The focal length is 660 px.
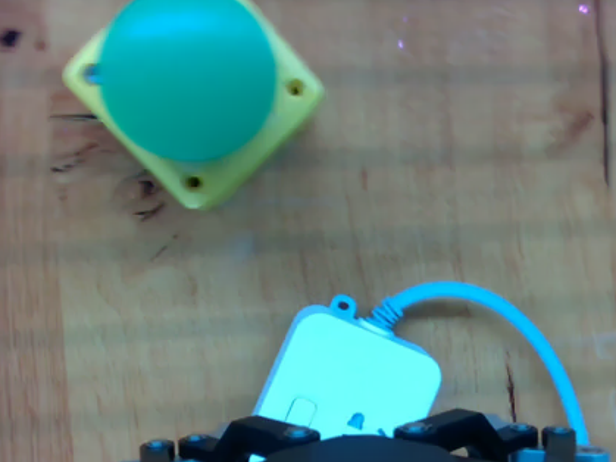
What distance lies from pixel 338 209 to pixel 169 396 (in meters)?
0.123

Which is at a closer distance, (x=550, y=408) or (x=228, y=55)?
(x=228, y=55)

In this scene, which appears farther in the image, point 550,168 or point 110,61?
point 550,168

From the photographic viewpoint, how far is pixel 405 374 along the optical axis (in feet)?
0.997

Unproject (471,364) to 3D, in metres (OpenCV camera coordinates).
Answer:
(0.084, 0.069, 0.336)

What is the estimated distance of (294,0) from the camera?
0.327m

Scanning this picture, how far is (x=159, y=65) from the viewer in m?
0.237

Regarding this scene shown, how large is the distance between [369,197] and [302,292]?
0.058m

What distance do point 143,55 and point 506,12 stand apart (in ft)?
0.626

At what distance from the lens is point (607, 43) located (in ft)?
1.106

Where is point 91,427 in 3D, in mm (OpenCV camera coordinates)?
(-103, 94, 326)

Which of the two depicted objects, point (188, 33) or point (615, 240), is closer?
point (188, 33)

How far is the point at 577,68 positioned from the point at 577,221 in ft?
0.259

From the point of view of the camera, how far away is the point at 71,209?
1.059ft

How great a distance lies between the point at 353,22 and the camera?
1.079 ft

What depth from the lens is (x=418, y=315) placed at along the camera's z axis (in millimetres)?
334

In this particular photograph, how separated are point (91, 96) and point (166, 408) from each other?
0.152 meters

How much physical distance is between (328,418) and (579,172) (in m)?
0.179

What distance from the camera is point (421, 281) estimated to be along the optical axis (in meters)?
0.334

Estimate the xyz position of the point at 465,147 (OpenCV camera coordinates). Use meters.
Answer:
(0.080, -0.042, 0.334)

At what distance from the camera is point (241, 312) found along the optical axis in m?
0.329
